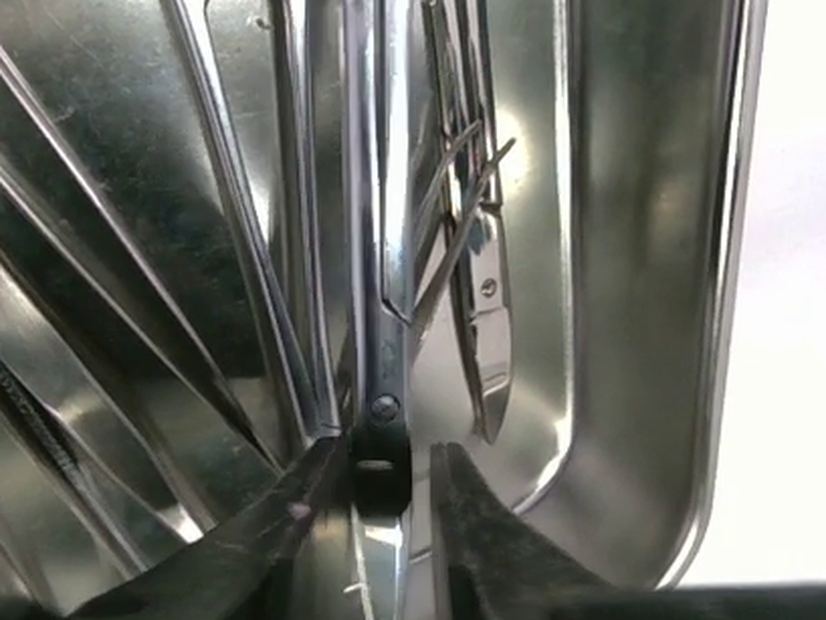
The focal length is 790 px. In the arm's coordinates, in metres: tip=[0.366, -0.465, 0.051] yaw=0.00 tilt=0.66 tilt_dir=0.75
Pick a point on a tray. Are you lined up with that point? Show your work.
Tray: at (657, 275)
Spot straight below the gripper: (388, 452)
Error right in the picture ~ 0.061 m
Error up in the picture ~ 0.025 m
Picture right, in the arm's axes = (cos(yaw), sin(yaw)) = (cos(0.00), sin(0.00)) = (1.000, 0.000)
Picture up, in the arm's axes = (-sin(yaw), cos(yaw)) = (0.000, 1.000)
Move = error right * picture right + error up * picture up = 0.061 * (1.000, 0.000) + 0.025 * (0.000, 1.000) = (0.061, 0.025) m
Goal = tip + move = (0.366, -0.465) + (0.061, 0.025) = (0.427, -0.440) m
Length of the move = sqrt(0.061**2 + 0.025**2) = 0.066 m
Lined up (within 0.02 m)? 0.066 >= 0.02, so no
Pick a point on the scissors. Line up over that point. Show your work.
Scissors: at (374, 174)
Spot straight below the gripper: (388, 452)
Error right in the picture ~ 0.002 m
Error up in the picture ~ 0.051 m
Picture right, in the arm's axes = (cos(yaw), sin(yaw)) = (cos(0.00), sin(0.00)) = (1.000, 0.000)
Picture up, in the arm's axes = (-sin(yaw), cos(yaw)) = (0.000, 1.000)
Move = error right * picture right + error up * picture up = 0.002 * (1.000, 0.000) + 0.051 * (0.000, 1.000) = (0.002, 0.051) m
Goal = tip + move = (0.366, -0.465) + (0.002, 0.051) = (0.368, -0.414) m
Length of the move = sqrt(0.002**2 + 0.051**2) = 0.051 m
Lined up before the move (within 0.02 m)? 0.051 >= 0.02, so no
